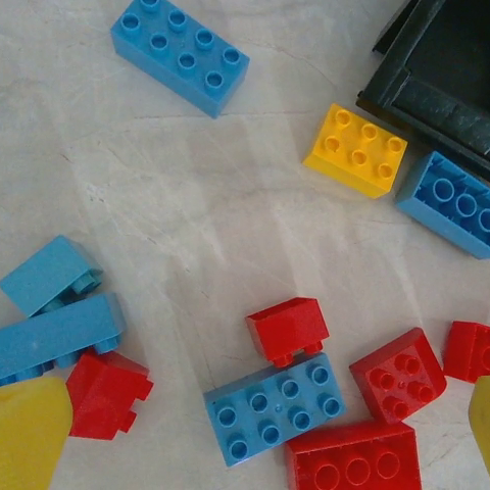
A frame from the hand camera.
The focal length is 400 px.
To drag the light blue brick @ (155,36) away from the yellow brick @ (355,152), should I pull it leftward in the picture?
yes
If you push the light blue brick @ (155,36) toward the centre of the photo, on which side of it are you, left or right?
left
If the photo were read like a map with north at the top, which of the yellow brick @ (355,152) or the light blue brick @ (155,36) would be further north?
the light blue brick
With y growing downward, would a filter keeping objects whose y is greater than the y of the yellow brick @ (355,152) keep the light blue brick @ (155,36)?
no
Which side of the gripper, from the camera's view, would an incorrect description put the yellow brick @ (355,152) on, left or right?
left
